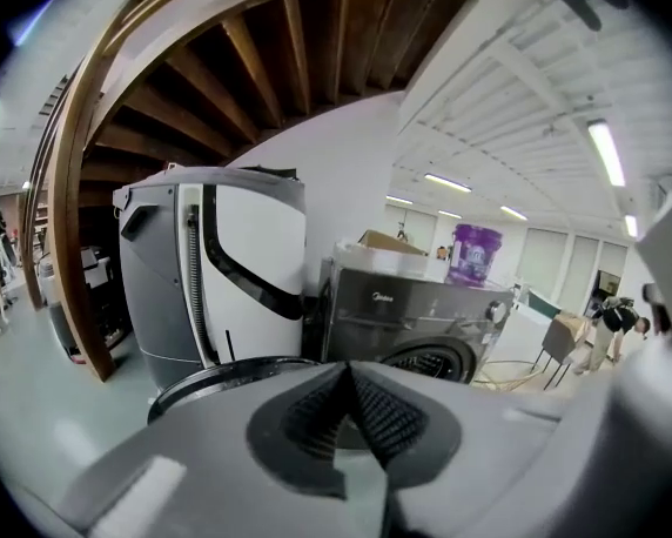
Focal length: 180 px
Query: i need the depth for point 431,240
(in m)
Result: 6.15
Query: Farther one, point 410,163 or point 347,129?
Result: point 410,163
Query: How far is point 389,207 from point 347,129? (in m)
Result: 4.73
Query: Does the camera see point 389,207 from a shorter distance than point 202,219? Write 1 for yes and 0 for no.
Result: 0
